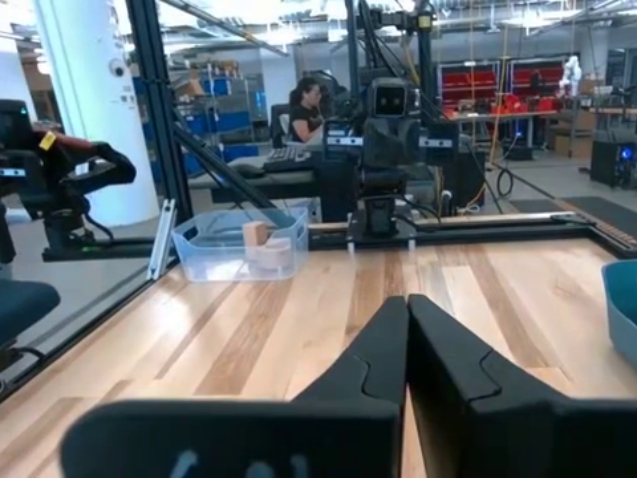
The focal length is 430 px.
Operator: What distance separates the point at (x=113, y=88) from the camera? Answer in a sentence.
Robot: That's 2768 mm.
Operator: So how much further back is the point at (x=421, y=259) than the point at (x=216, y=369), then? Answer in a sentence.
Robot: It's 229 mm deeper.
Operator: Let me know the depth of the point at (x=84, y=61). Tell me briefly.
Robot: 2682 mm from the camera.
